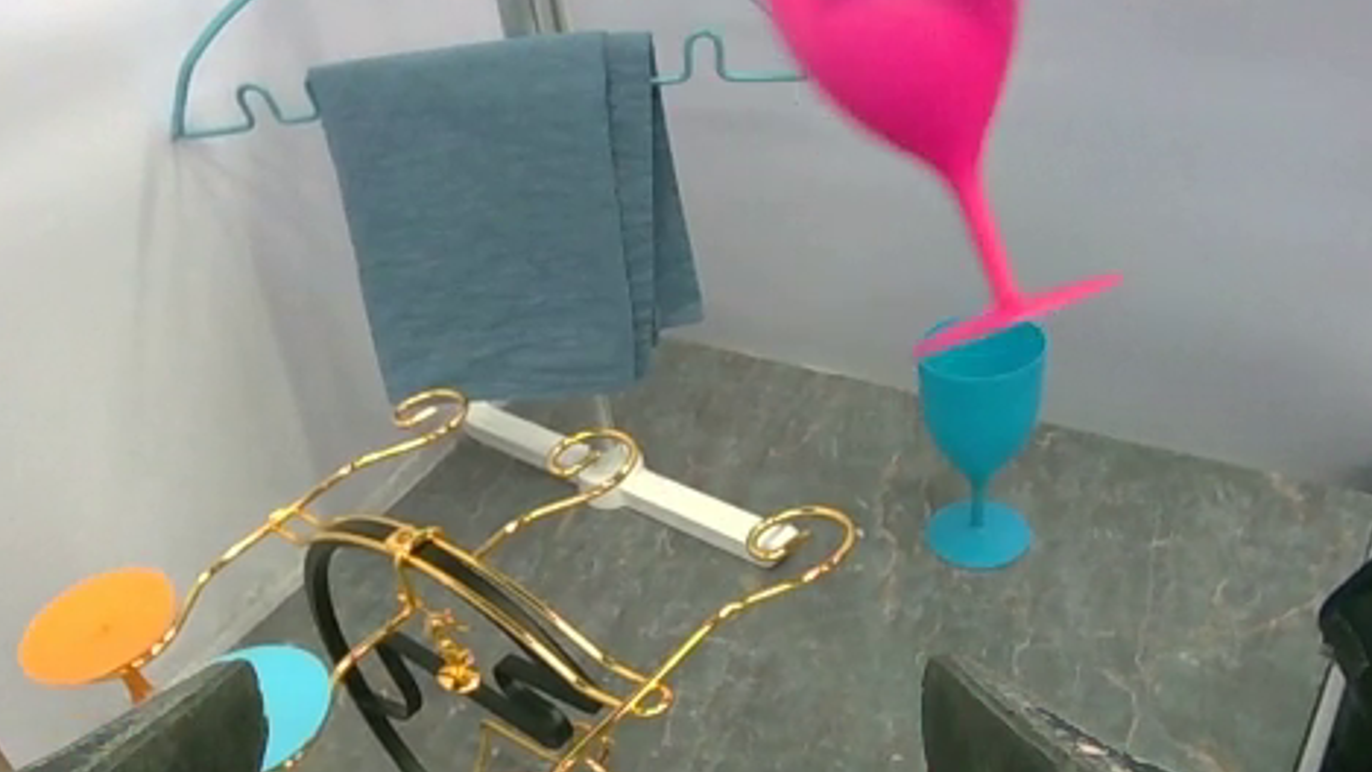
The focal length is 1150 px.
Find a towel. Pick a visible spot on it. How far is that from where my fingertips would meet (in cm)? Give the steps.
Where the fingertips would meet: pixel (584, 672), depth ~ 14.9 cm
Towel: pixel (510, 191), depth ~ 71.9 cm
Forward = object depth - fingertip depth = 71.9 - 14.9 = 57.0 cm
Right of the fingertips ~ -5.6 cm
Down from the fingertips ~ -22.9 cm
Distance = sqrt(forward**2 + right**2 + down**2) = sqrt(57.0**2 + (-5.6)**2 + (-22.9)**2) = 61.7 cm
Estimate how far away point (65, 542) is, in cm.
77.0
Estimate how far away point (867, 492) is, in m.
0.909
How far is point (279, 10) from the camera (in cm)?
78.9
